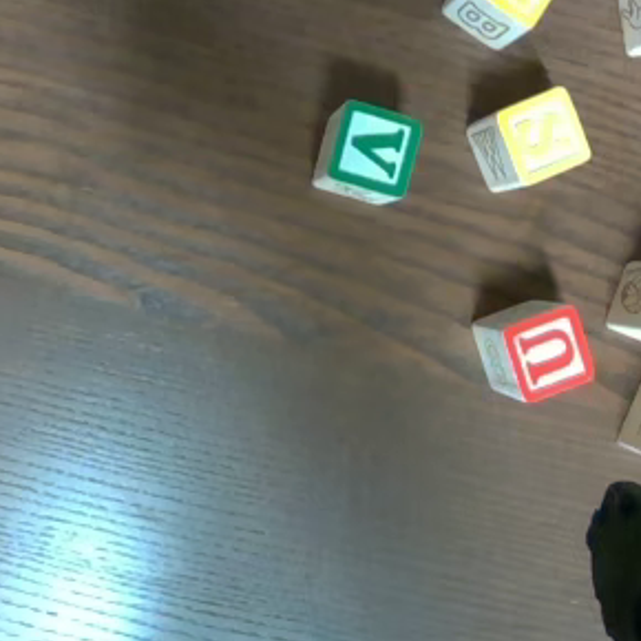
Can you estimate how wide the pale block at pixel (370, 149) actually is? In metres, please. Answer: around 0.034 meters
